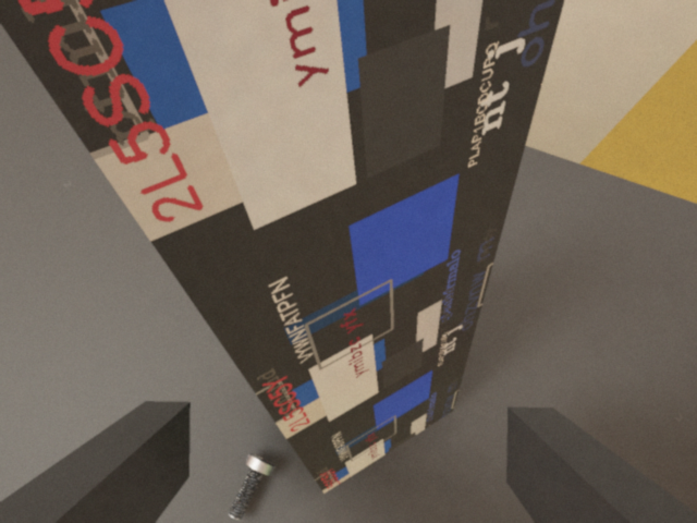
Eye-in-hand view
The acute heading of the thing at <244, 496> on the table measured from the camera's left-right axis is 65 degrees.
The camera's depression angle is 67 degrees.
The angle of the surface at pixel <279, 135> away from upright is 18 degrees.
